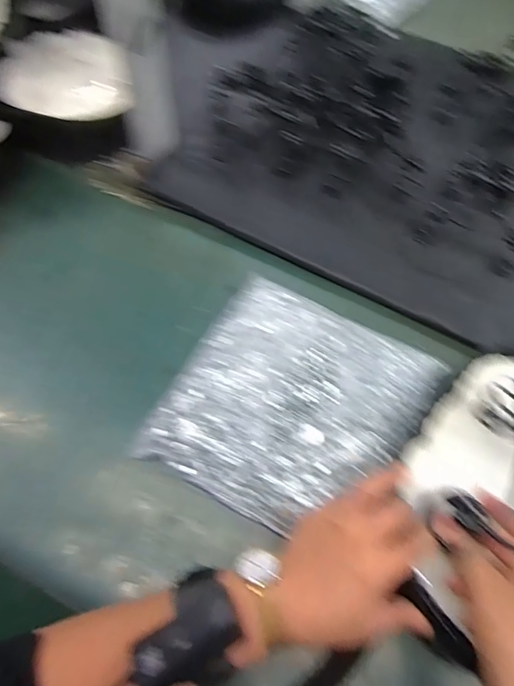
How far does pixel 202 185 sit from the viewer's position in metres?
0.624

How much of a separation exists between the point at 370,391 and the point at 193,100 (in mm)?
583

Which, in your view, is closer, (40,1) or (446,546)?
(446,546)

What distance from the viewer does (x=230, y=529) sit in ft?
1.404

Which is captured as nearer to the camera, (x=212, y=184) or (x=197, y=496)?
(x=197, y=496)

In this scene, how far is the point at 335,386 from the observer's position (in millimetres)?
467

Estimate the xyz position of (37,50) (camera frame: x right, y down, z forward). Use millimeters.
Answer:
(-343, -458, 635)

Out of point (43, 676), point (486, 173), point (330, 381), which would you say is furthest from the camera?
point (486, 173)

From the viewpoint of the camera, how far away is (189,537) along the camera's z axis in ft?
1.395

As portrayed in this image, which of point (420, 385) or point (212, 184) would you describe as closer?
point (420, 385)

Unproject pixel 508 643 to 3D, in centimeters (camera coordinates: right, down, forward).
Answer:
(17.0, 19.9, 30.9)

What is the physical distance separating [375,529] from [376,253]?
15.05 inches

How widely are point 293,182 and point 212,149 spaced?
0.134 m

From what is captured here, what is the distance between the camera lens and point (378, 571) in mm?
341

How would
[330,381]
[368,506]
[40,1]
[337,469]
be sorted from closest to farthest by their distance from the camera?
[368,506] → [337,469] → [330,381] → [40,1]

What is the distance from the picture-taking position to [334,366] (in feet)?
1.564

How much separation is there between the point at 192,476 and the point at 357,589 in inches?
7.21

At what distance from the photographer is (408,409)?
458mm

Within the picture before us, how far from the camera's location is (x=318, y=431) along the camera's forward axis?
0.447 meters

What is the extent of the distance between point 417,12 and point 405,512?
1.080 meters

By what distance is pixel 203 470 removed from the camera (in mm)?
443

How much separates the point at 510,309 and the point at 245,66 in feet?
1.763

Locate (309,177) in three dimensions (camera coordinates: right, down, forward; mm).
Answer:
(79, -251, 621)
